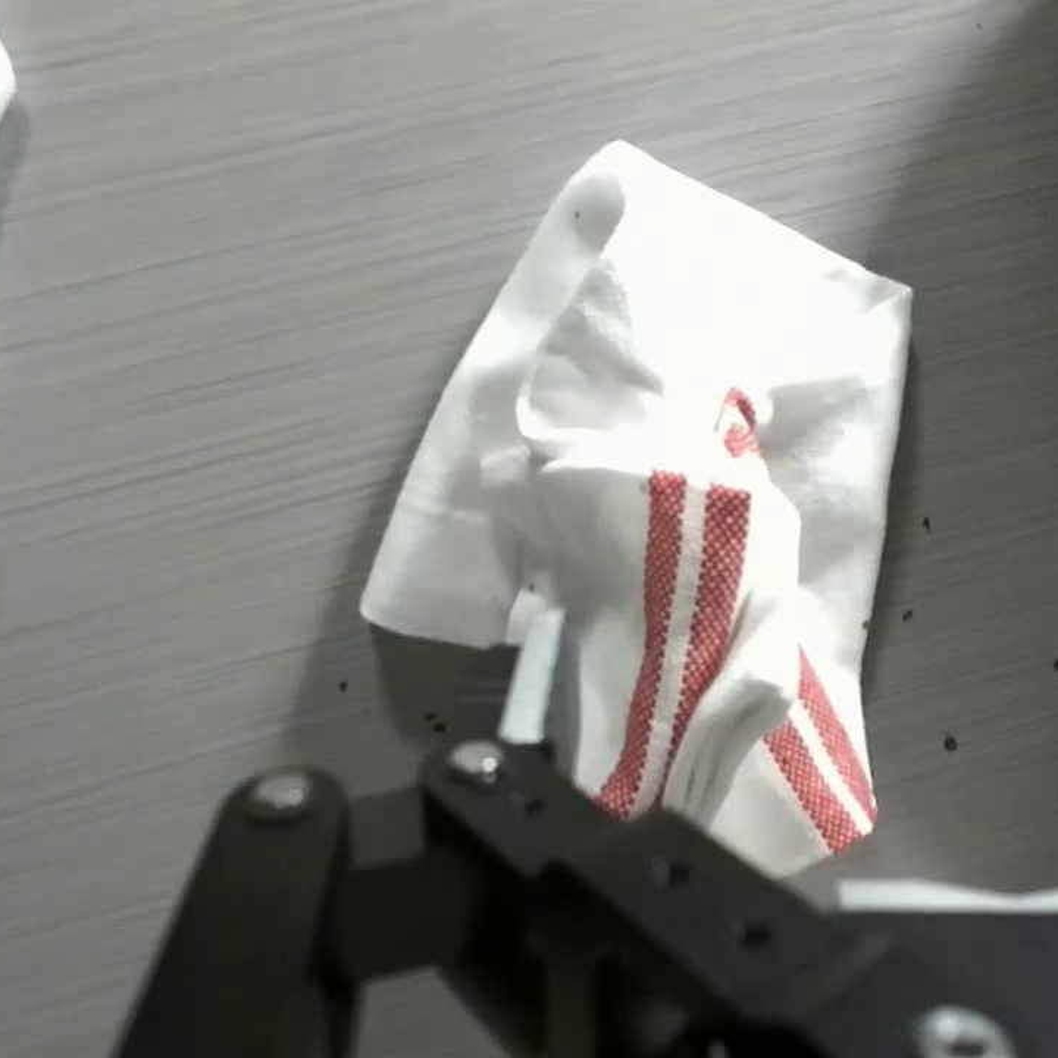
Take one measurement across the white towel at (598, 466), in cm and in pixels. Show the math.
Real span ≈ 13.2 cm
Opposite edges: (447, 389), (870, 606)
Span in the image = sqrt((870 - 447)^2 + (606 - 389)^2) = 475 px
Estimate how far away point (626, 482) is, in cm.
23.4
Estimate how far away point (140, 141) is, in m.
0.28
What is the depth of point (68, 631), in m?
0.30
